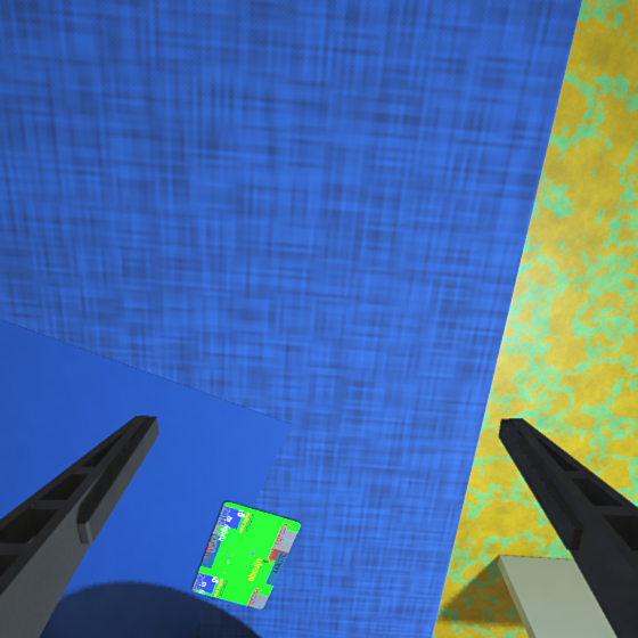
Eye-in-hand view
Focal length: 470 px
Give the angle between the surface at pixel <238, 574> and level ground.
0 deg
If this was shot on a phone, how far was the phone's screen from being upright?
70 deg
